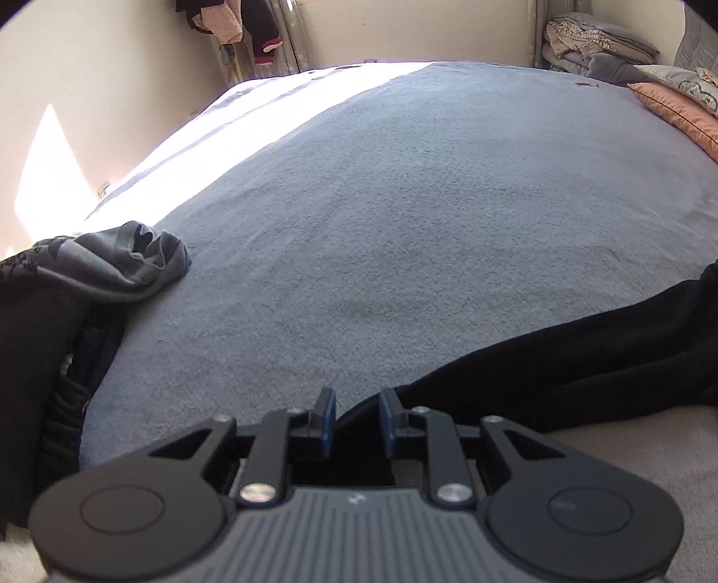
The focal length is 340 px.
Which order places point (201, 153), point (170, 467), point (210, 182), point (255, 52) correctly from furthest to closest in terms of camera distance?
point (255, 52)
point (201, 153)
point (210, 182)
point (170, 467)

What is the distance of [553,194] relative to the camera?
341 millimetres

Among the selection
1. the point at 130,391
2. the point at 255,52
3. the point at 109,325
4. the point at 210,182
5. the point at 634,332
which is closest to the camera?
the point at 634,332

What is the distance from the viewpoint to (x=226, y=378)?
0.255 m

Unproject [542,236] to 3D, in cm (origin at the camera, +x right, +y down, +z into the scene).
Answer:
(18.8, -8.1, 29.7)

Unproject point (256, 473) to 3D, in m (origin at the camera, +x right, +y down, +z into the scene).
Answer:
(-0.022, 0.035, 0.067)

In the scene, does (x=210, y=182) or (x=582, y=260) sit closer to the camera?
(x=582, y=260)

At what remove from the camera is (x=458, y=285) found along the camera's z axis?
0.276m

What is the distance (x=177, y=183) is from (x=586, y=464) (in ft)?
2.339

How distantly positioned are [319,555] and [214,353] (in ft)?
0.847

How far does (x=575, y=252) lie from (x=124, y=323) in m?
0.495

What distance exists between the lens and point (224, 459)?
3.03 inches

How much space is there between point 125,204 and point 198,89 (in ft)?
5.544

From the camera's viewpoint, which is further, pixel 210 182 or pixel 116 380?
pixel 210 182

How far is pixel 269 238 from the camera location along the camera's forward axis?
36.3 cm

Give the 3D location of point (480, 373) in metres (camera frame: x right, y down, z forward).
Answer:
(0.074, 0.034, 0.191)

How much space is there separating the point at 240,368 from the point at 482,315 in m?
0.198

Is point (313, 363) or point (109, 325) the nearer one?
point (313, 363)

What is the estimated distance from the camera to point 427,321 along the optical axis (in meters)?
0.258

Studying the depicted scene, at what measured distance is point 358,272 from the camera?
11.95 inches

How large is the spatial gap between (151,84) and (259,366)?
77.09 inches

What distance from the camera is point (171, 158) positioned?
0.685m

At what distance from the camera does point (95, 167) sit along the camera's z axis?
42.90 inches
